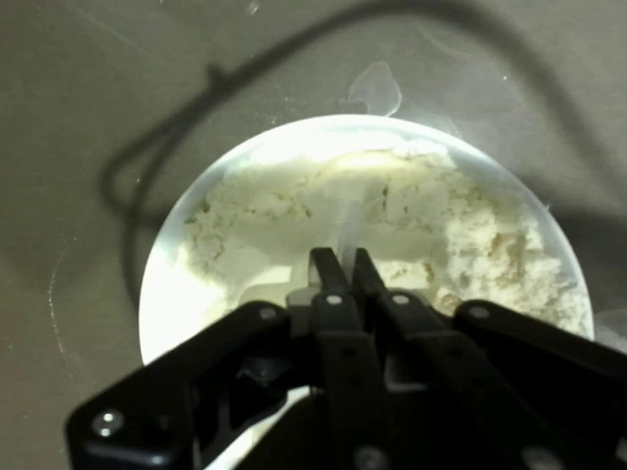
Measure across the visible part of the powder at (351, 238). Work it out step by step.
True size ≈ 13.0 cm
Edges: (185, 234), (543, 244)
Apparent size = √((543 − 185)² + (244 − 234)²) = 358 px
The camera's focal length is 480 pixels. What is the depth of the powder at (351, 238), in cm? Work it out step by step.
Depth = focal length × true size / apparent size = 480 × 13.0 / 358 = 17.4 cm
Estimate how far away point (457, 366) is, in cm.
9.3
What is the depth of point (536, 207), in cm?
16.0
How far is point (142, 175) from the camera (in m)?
0.263
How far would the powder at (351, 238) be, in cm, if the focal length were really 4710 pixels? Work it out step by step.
Depth = focal length × true size / apparent size = 4710 × 13.0 / 358 = 171.0 cm
